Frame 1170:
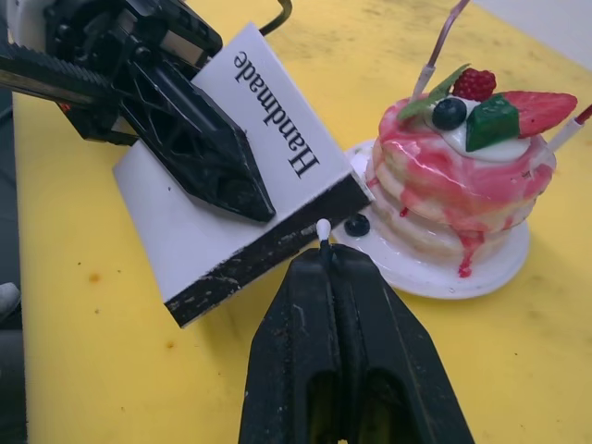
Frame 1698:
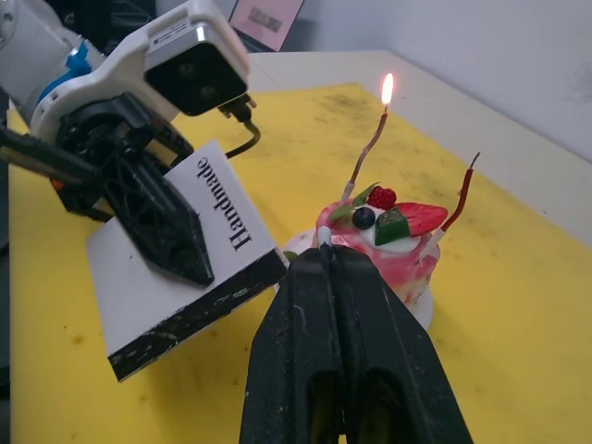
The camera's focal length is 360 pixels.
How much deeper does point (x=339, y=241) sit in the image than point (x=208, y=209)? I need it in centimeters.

6.9cm

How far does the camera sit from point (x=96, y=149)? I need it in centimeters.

16.4cm

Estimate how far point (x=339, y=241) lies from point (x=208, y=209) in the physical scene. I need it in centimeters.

9.4cm

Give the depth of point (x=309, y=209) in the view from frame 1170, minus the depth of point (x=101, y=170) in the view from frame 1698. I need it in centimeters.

-5.2cm

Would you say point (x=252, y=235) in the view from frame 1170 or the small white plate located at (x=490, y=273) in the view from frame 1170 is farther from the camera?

the small white plate located at (x=490, y=273) in the view from frame 1170

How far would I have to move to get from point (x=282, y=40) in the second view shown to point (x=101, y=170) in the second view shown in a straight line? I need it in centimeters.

105.0cm

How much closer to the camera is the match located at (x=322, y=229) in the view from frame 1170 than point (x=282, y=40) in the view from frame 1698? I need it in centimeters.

96.5cm

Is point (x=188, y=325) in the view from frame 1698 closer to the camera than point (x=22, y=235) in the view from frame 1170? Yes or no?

yes

